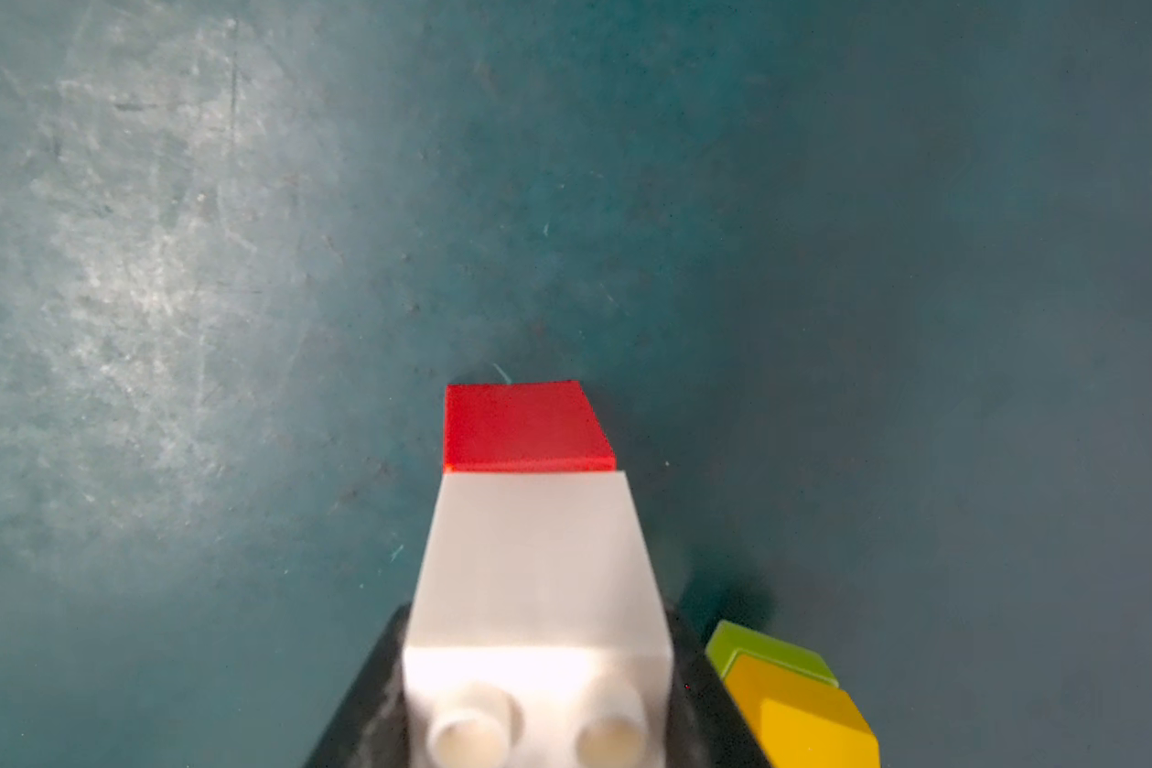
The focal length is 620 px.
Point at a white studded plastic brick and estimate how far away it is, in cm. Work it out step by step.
Location: (538, 635)
Opposite edges: (402, 661), (672, 661)
Size in the image = 672 - 402 = 270 px
Real size ≈ 3.2 cm
Depth = focal length · real size / size in the image = 620 · 3.2 / 270 = 7.3 cm
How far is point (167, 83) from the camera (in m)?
0.129
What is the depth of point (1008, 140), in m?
0.159
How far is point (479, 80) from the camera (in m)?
0.137
